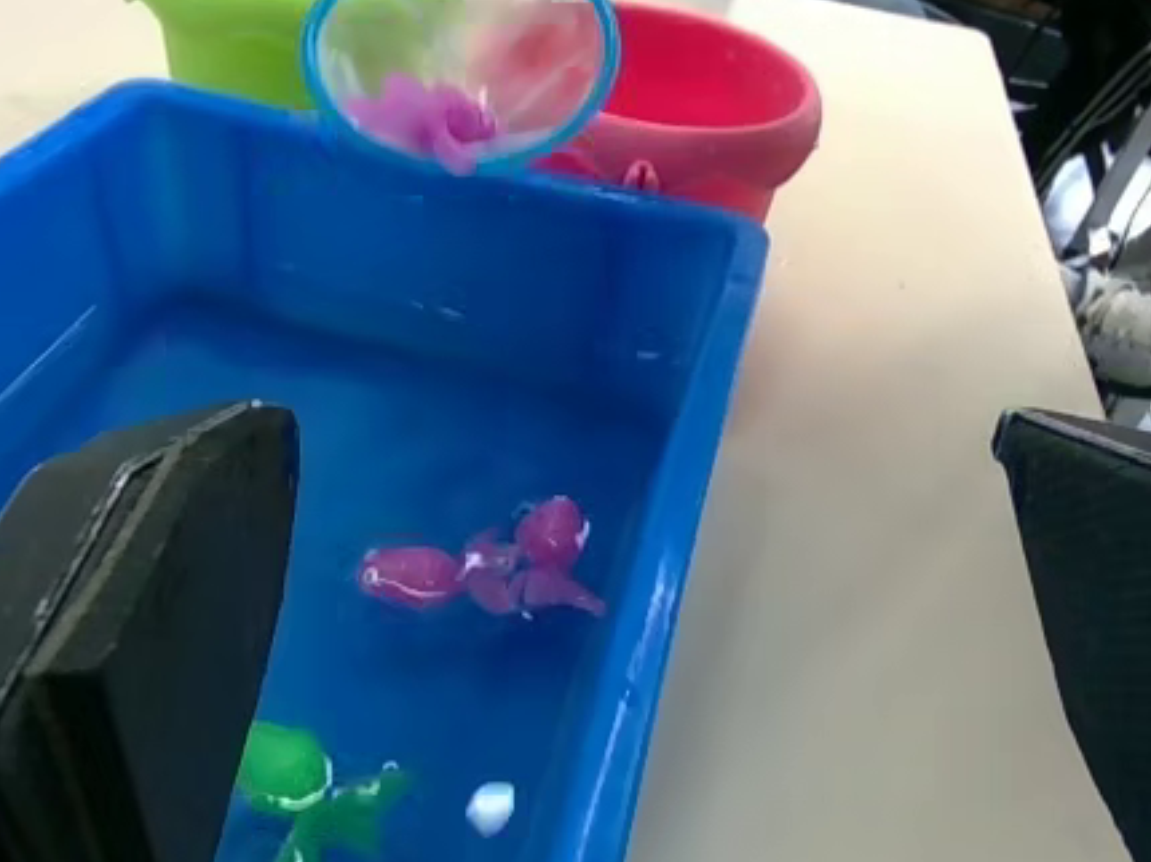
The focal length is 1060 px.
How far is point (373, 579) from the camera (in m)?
0.24
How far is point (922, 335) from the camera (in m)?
0.40
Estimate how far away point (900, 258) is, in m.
0.44
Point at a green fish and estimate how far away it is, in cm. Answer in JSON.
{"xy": [287, 769], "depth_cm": 19.6}
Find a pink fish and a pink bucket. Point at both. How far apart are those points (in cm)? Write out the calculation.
Pink fish: pixel (418, 576), depth ≈ 24.2 cm
Pink bucket: pixel (691, 145), depth ≈ 28.9 cm
Gap in the image plane ≈ 13.3 cm
Depth gap = 28.9 - 24.2 = 4.7 cm
Distance = √(gap in the image plane² + depth gap²) = √(13.3² + 4.7²) = 14.1 cm
